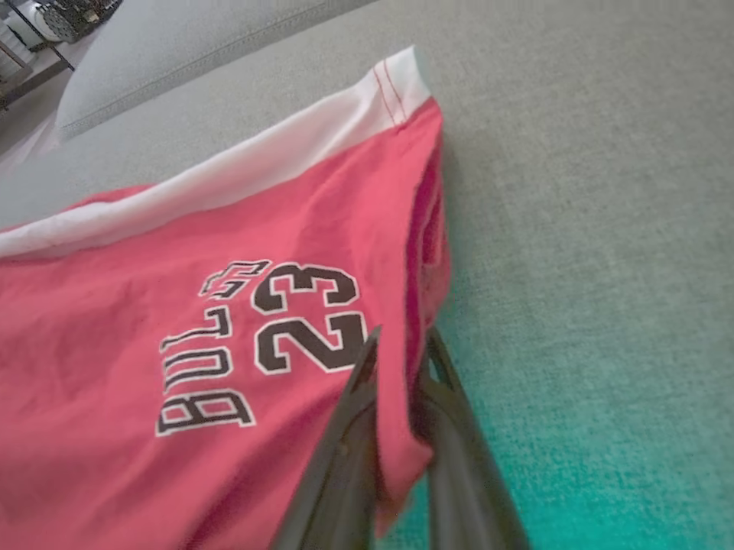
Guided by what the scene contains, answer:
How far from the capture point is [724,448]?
2.96 inches

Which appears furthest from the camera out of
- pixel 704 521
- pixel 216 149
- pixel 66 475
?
pixel 216 149

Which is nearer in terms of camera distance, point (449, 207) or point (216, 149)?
point (449, 207)

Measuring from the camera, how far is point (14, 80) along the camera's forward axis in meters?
2.521

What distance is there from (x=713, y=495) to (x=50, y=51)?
3780mm

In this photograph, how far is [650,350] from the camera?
0.091 meters

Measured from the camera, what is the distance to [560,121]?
142 mm

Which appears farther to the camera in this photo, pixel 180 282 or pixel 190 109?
pixel 190 109

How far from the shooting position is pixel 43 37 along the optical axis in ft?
8.912

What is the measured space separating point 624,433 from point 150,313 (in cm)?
15.4

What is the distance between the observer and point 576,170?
0.419ft

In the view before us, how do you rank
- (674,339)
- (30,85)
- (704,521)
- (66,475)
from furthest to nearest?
1. (30,85)
2. (66,475)
3. (674,339)
4. (704,521)

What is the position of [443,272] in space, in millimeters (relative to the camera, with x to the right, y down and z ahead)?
(24, -1, 118)

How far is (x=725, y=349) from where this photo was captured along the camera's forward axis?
3.35 inches

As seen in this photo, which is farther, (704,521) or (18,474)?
(18,474)

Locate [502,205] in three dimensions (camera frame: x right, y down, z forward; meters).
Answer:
(0.048, -0.024, 0.130)

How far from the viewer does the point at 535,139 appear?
0.141 metres

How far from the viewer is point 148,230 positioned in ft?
0.561

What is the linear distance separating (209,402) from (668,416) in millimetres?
122

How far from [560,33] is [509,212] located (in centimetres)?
11.1

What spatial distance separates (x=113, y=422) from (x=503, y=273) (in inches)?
5.16

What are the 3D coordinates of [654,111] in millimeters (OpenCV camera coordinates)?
(104, -60, 131)

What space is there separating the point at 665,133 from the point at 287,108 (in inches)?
6.99
